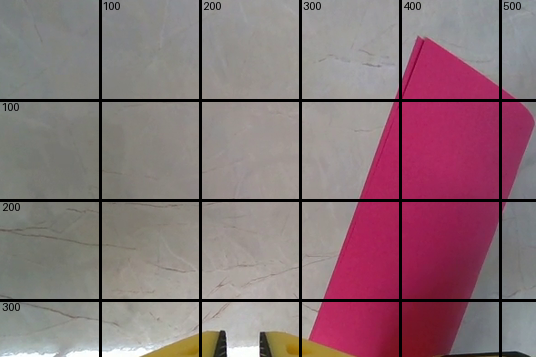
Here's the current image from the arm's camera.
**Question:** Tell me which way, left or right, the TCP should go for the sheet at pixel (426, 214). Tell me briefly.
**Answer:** To center on the sheet at pixel (426, 214), the arm must translate right.

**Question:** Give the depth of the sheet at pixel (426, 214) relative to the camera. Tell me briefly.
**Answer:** The range from the camera to the sheet at pixel (426, 214) is 17.7 centimetres.

